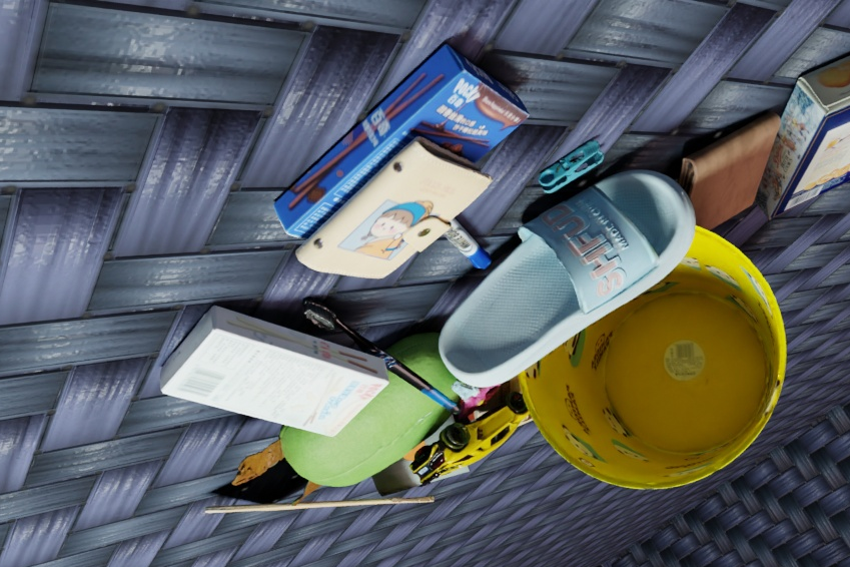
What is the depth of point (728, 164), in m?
0.834
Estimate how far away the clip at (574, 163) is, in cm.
72.2
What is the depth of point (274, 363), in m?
0.712
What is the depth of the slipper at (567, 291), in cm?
75.8
